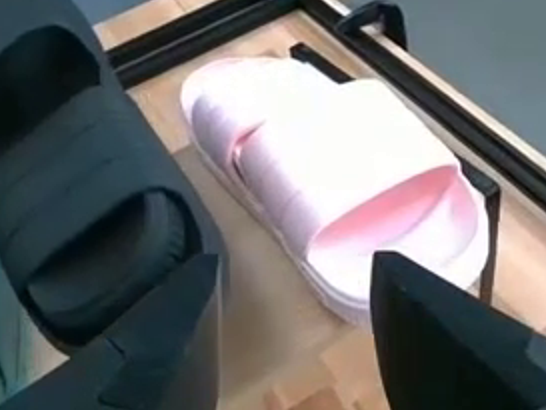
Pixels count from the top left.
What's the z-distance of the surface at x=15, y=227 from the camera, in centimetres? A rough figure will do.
approx. 26 cm

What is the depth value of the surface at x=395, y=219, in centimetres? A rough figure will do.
approx. 33 cm

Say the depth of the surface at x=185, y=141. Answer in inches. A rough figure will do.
approx. 28 in

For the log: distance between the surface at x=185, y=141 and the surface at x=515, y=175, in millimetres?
approx. 343 mm

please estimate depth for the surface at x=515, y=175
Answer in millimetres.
approx. 596 mm

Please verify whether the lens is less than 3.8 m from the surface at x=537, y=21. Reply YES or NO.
YES

